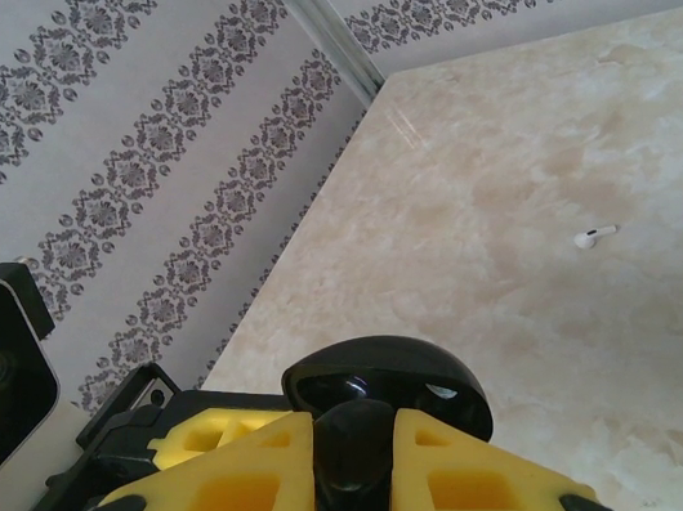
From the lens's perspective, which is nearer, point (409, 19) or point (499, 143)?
point (499, 143)

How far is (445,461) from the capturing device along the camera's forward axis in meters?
0.07

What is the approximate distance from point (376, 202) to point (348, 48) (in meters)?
0.32

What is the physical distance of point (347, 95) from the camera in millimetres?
837

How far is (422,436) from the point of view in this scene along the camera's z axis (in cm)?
8.1

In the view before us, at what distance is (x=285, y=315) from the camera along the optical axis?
616 mm

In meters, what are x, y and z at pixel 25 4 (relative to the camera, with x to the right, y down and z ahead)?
(-0.337, -0.268, 0.538)

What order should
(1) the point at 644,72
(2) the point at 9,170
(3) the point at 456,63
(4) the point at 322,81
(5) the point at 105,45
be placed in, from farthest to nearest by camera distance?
1. (4) the point at 322,81
2. (3) the point at 456,63
3. (5) the point at 105,45
4. (2) the point at 9,170
5. (1) the point at 644,72

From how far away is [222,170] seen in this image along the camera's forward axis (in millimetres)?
707

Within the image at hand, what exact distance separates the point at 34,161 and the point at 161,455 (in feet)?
1.77

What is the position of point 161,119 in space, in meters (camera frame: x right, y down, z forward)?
(-0.229, -0.174, 0.646)

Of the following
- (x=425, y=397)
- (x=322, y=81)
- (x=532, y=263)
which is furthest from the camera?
(x=322, y=81)

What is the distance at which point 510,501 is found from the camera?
2.61 inches

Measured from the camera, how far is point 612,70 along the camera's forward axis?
19.89 inches

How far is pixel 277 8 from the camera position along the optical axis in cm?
73.7

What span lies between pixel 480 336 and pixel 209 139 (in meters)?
0.46

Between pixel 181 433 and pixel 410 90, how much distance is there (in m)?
0.68

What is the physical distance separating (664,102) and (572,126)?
80mm

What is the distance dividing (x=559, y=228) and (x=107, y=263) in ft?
1.67

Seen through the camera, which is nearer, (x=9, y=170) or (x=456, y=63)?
(x=9, y=170)

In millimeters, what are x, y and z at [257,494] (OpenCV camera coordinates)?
(-12, 34, 71)

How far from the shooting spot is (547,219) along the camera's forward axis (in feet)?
1.49
